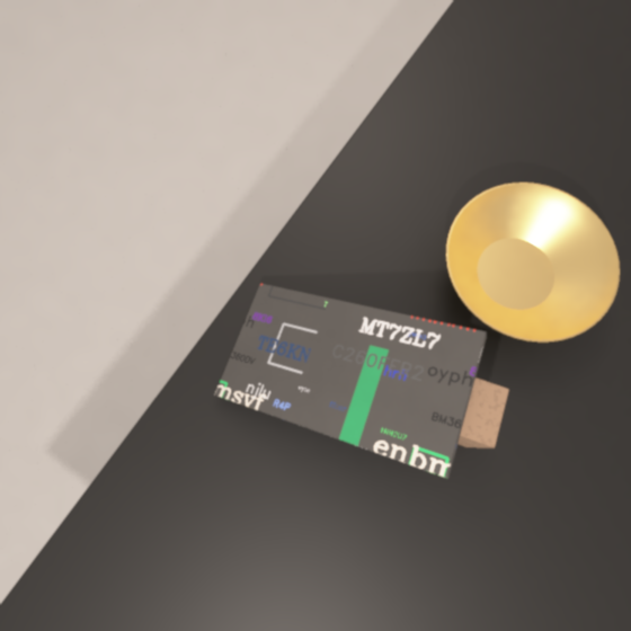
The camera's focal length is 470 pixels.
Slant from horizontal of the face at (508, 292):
0°
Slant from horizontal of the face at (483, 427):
0°
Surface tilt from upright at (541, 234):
50°
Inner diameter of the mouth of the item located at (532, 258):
14.0 cm
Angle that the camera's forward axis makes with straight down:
16°
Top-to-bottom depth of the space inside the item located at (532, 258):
3.5 cm
